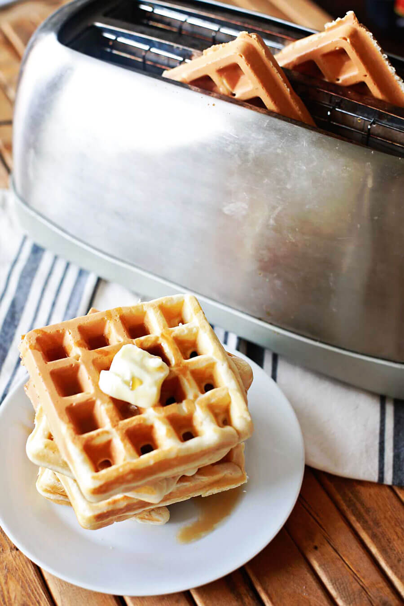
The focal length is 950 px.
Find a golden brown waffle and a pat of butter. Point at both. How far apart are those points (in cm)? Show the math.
Golden brown waffle: pixel (121, 426), depth ≈ 50.9 cm
Pat of butter: pixel (134, 377), depth ≈ 51.3 cm
Difference across the image ≈ 2.7 cm
Depth difference = 51.3 − 50.9 = 0.4 cm
Straight-line distance = √(difference across the image² + depth difference²) = √(2.7² + 0.4²) = 2.7 cm
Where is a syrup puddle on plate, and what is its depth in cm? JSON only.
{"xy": [210, 514], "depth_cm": 57.5}
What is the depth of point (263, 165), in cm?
59.9
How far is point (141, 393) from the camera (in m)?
0.513
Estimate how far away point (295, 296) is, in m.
0.638
